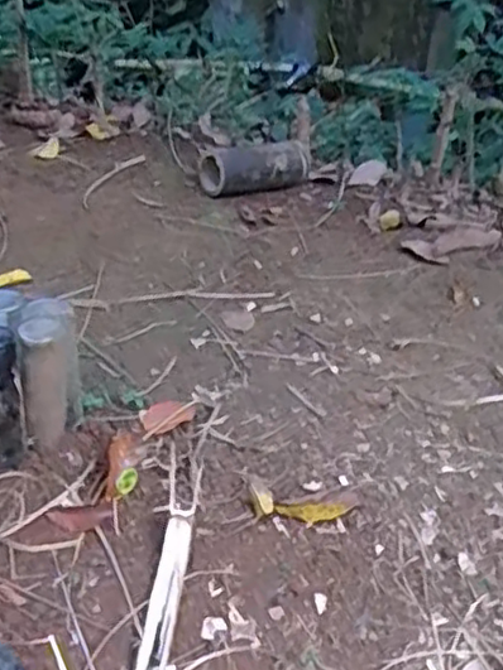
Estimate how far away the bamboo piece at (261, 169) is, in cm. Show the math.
Edges: (197, 175), (310, 162)
True size: about 27.1 cm
Size in the image = sqrt((310 - 197)^2 + (175 - 162)^2) = 114 px
Focal length: about 810 px
Distance from the camera = focal length * true size / size in the image = 810 * 27.1 / 114 = 192.6 cm
